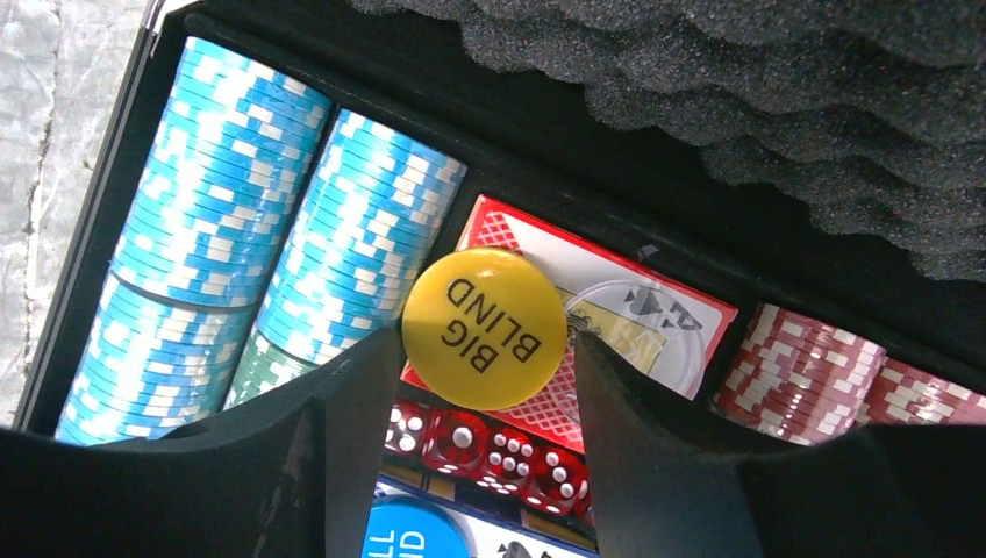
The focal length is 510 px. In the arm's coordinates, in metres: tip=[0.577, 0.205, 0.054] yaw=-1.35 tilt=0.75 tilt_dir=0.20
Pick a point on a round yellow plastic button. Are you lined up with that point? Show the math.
Round yellow plastic button: pixel (485, 329)
Spot straight below the gripper: (483, 337)
Gap right in the picture ≈ 0.002 m
Gap up in the picture ≈ 0.003 m
Picture right, in the arm's axes = (cos(yaw), sin(yaw)) = (cos(-1.35), sin(-1.35)) = (0.219, -0.976)
Picture up, in the arm's axes = (-sin(yaw), cos(yaw)) = (0.976, 0.219)
Move = gap right · picture right + gap up · picture up = 0.002 · (0.219, -0.976) + 0.003 · (0.976, 0.219) = (0.003, -0.001) m
New position = tip + move = (0.577, 0.205) + (0.003, -0.001) = (0.580, 0.204) m
Distance to move = √(0.003² + (-0.001)²) = 0.003 m
Lined up (within 0.02 m)? 0.003 < 0.02, so yes
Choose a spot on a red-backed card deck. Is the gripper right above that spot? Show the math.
Red-backed card deck: pixel (517, 233)
Spot straight below the gripper: (483, 337)
Gap right in the picture ≈ 0.011 m
Gap up in the picture ≈ 0.031 m
Picture right, in the arm's axes = (cos(yaw), sin(yaw)) = (cos(-1.35), sin(-1.35)) = (0.219, -0.976)
Picture up, in the arm's axes = (-sin(yaw), cos(yaw)) = (0.976, 0.219)
Move = gap right · picture right + gap up · picture up = 0.011 · (0.219, -0.976) + 0.031 · (0.976, 0.219) = (0.033, -0.004) m
New position = tip + move = (0.577, 0.205) + (0.033, -0.004) = (0.610, 0.201) m
Distance to move = √(0.033² + (-0.004)²) = 0.033 m
Lined up (within 0.02 m)? 0.033 ≥ 0.02, so no
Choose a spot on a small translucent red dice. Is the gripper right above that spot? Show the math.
Small translucent red dice: pixel (494, 446)
Spot straight below the gripper: (483, 337)
Gap right in the picture ≈ 0.004 m
Gap up in the picture ≈ -0.041 m
Picture right, in the arm's axes = (cos(yaw), sin(yaw)) = (cos(-1.35), sin(-1.35)) = (0.219, -0.976)
Picture up, in the arm's axes = (-sin(yaw), cos(yaw)) = (0.976, 0.219)
Move = gap right · picture right + gap up · picture up = 0.004 · (0.219, -0.976) + (-0.041) · (0.976, 0.219) = (-0.039, -0.013) m
New position = tip + move = (0.577, 0.205) + (-0.039, -0.013) = (0.538, 0.192) m
Distance to move = √((-0.039)² + (-0.013)²) = 0.041 m
Lined up (within 0.02 m)? 0.041 ≥ 0.02, so no
